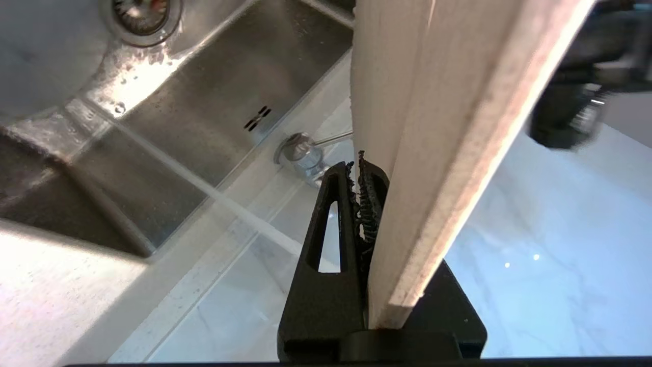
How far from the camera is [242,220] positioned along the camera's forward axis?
0.56m

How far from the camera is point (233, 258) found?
0.54m

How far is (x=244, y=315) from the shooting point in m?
0.52

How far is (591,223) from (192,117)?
695mm

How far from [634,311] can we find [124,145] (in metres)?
0.85

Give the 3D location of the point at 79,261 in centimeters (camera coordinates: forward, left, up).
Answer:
(32.4, 24.6, -7.7)

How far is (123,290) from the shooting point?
415 millimetres

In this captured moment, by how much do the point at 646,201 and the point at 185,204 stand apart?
78.5 cm

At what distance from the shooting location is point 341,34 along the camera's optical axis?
565 millimetres

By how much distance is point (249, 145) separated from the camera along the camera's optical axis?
1.631ft

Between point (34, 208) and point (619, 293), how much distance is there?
87.7cm

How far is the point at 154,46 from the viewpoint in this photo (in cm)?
49.5

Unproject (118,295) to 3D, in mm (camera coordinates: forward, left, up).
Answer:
(414, 264, -142)

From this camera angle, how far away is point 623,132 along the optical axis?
0.62 metres

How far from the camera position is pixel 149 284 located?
0.46m

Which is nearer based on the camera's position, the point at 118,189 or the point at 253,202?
the point at 118,189

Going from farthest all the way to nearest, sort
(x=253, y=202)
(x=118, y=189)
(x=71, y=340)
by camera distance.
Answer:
(x=253, y=202) → (x=118, y=189) → (x=71, y=340)

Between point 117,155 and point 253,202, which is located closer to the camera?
point 117,155

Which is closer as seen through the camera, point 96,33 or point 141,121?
point 96,33

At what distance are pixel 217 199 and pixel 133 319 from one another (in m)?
0.22

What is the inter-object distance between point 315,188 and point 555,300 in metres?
0.44

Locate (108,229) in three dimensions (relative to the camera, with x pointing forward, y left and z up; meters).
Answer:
(0.424, 0.283, -0.059)

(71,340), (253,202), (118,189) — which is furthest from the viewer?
(253,202)
